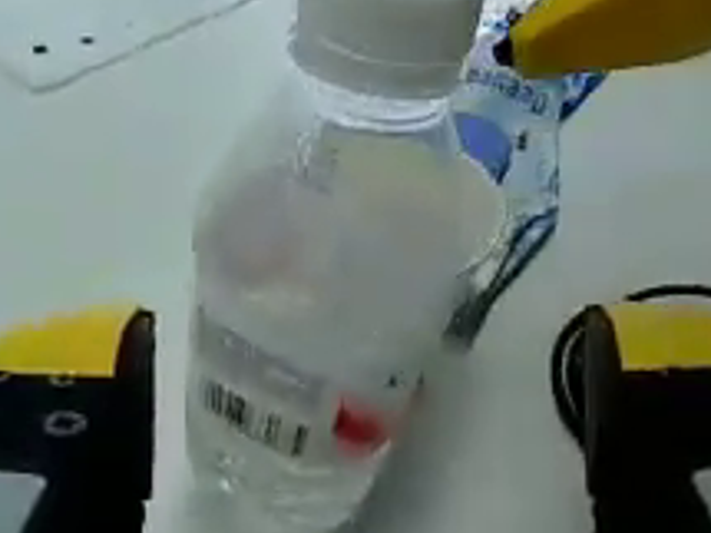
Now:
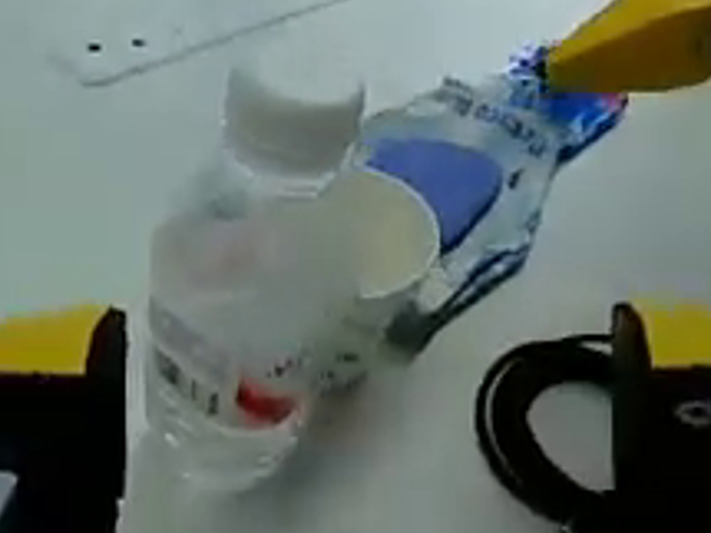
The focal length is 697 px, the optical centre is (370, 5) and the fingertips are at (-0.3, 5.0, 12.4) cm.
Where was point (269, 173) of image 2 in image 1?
[371, 95]
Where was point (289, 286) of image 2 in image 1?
[381, 263]
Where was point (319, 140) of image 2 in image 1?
[436, 45]
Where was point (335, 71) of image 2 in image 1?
out of view
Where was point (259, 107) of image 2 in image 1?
[354, 0]
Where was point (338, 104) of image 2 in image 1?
out of view
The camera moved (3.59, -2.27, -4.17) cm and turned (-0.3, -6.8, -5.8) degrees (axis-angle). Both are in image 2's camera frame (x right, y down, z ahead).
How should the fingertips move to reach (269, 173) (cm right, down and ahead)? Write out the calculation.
Match in image 1: (371, 95)
Lens distortion: small
Corrected for the turn = (371, 95) rotated by (0.3, 6.8, 5.8) degrees = (445, 96)
Parallax in x = 445 - 269 = 176 px
Pixels from centre = 445 - 370 = 75 px
Depth = (focal length × move right - pixels from centre × move ahead) / parallax = (697 × 3.59 - 75 × (-4.17)) / 176 = (2502.23 - (-312.75)) / 176 = 2814.98 / 176 = 16.0 cm
Right of the camera ≈ -2.4 cm
Down from the camera ≈ 4.0 cm
Offset = (right, down, depth) - fingertips = (-2.4, 4.0, 16.0) - (-0.3, 5.0, 12.4) = (-2.1, -1.0, 3.6) cm
Would the fingertips close on that exact spot? no
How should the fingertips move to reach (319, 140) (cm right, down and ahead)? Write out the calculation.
Match in image 1: (436, 45)
Lens distortion: small
Corrected for the turn = (436, 45) rotated by (0.3, 6.8, 5.8) degrees = (516, 53)
Parallax in x = 516 - 319 = 197 px
Pixels from centre = 516 - 370 = 146 px
Depth = (focal length × move right - pixels from centre × move ahead) / parallax = (697 × 3.59 - 146 × (-4.17)) / 197 = (2502.23 - (-608.82)) / 197 = 3111.05 / 197 = 15.8 cm
Right of the camera = (x - centre x) × depth / focal length = (319 - 370) × 15.8 / 697 = -1.2 cm
Down from the camera = (y - centre y) × depth / focal length = (140 - 5) × 15.8 / 697 = 3.1 cm
Offset = (right, down, depth) - fingertips = (-1.2, 3.1, 15.8) - (-0.3, 5.0, 12.4) = (-0.9, -1.9, 3.4) cm
Would the fingertips close on that exact spot? no
